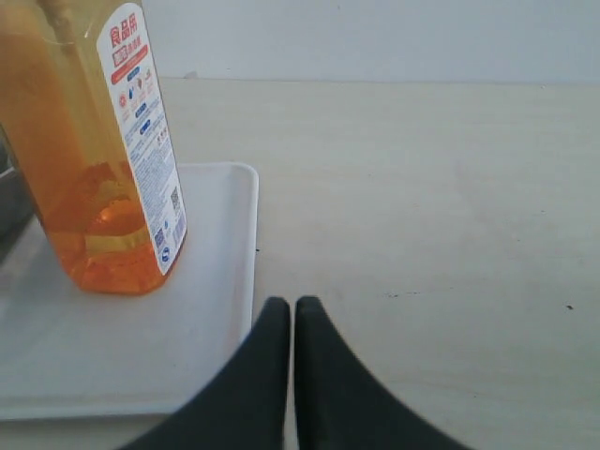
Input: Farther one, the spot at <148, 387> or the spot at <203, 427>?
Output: The spot at <148, 387>
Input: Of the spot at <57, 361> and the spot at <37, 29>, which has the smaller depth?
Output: The spot at <37, 29>
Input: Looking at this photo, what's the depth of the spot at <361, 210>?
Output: Around 42.2 centimeters
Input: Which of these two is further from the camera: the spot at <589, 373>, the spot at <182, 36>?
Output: The spot at <182, 36>
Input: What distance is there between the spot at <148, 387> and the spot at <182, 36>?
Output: Around 49.5 centimeters
